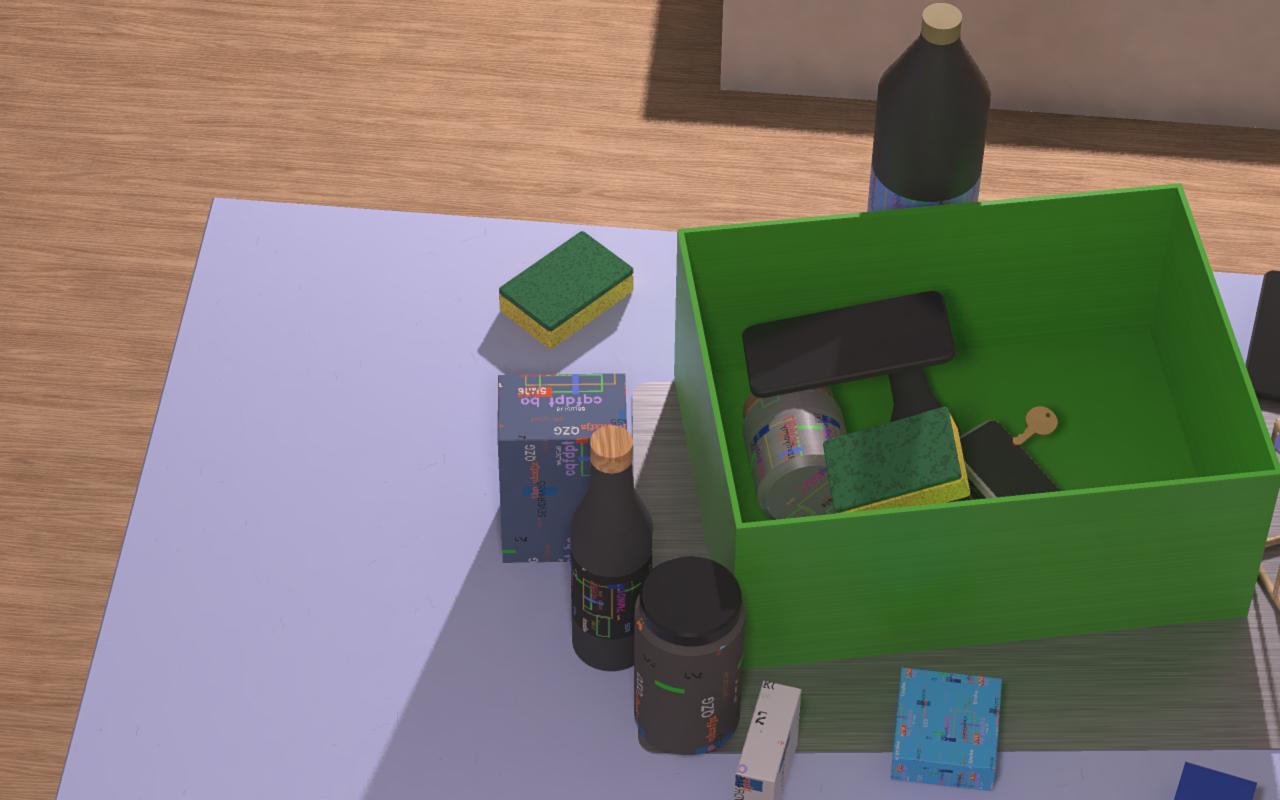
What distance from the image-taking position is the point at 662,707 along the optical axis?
89.56 inches

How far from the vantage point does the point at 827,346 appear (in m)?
2.418

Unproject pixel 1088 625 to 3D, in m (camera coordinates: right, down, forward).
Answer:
(0.340, 0.171, 2.388)

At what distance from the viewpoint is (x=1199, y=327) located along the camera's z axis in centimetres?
244.7

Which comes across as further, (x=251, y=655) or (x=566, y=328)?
(x=566, y=328)

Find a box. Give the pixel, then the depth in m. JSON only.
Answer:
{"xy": [769, 744], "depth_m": 2.240}

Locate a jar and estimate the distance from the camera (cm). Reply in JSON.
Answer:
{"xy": [688, 655], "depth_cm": 222.0}

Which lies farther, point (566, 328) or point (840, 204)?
point (840, 204)

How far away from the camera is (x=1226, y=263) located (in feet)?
12.907

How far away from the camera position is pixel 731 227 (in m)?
2.439

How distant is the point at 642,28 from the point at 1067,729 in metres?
2.042

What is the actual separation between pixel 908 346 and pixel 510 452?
1.042 feet

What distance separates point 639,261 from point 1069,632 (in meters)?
0.510

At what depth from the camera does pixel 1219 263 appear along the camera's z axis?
12.906 feet

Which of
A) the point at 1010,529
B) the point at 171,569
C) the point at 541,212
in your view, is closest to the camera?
the point at 1010,529

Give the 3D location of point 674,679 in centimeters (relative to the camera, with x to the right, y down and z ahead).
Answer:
(2.5, 19.9, 224.4)

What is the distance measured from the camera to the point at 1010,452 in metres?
2.447

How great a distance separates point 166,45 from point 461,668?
1.996 m

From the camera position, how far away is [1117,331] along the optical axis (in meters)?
2.592
